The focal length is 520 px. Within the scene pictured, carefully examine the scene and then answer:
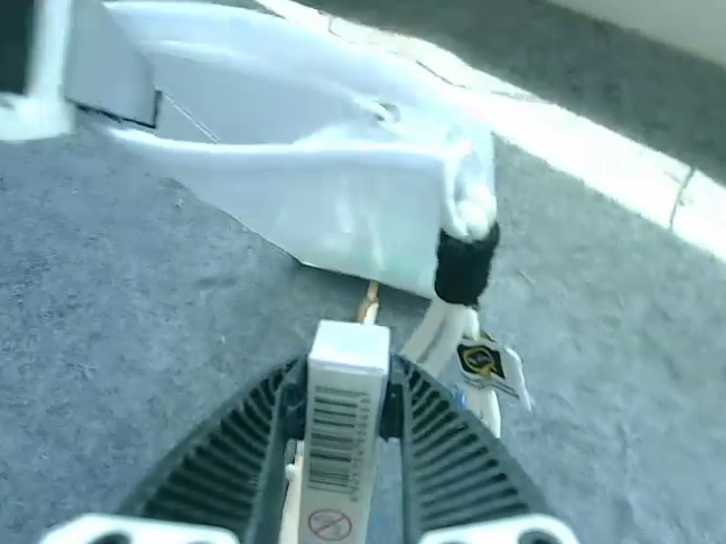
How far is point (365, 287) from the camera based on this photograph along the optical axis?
1.100 ft

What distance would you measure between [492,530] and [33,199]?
44.4cm

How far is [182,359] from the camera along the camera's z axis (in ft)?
1.076

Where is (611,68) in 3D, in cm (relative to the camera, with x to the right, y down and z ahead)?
(18.8, -15.4, 39.5)

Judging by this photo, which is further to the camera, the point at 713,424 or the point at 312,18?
the point at 312,18

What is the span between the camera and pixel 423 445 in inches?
3.81

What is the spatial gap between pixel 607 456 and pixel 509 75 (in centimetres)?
28.3

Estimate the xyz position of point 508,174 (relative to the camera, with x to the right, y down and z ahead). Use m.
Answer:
(0.101, -0.068, 0.362)

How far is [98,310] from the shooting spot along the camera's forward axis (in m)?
0.354

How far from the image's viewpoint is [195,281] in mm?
355

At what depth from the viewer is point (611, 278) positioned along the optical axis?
0.315 m

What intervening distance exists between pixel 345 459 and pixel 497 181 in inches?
11.08

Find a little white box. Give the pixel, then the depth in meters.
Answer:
(340, 435), 0.116 meters

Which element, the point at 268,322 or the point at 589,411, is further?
the point at 268,322

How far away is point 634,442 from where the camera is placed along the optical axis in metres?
0.270

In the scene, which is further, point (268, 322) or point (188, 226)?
point (188, 226)

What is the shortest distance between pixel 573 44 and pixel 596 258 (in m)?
0.194

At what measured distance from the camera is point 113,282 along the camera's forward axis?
36.4cm
